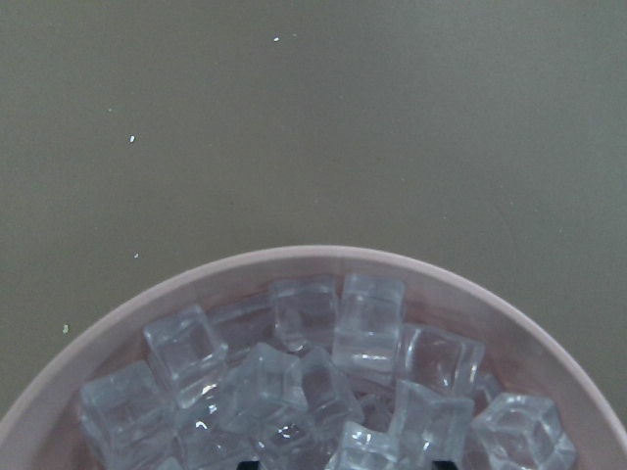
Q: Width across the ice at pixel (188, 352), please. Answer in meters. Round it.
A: 0.02 meters.
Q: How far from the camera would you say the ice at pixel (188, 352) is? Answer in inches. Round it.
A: 6 inches.
